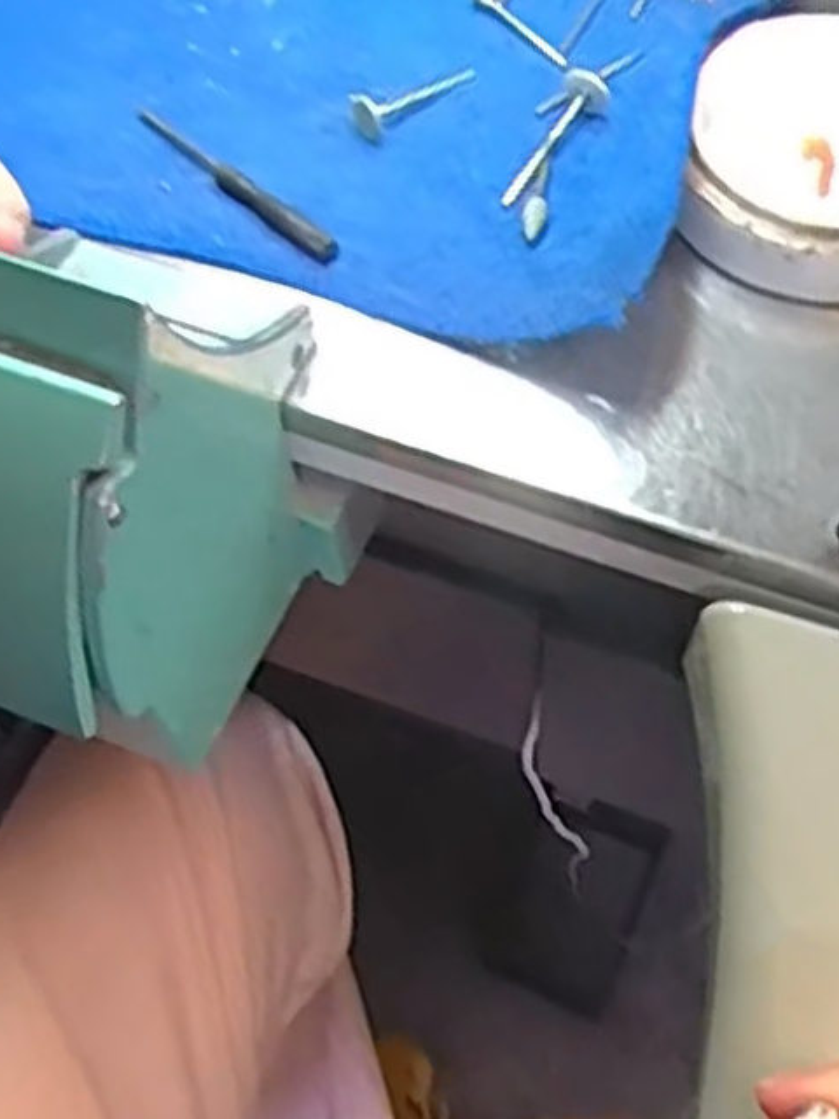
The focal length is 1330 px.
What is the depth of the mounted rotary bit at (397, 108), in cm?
38.1
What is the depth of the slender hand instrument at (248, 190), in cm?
36.7
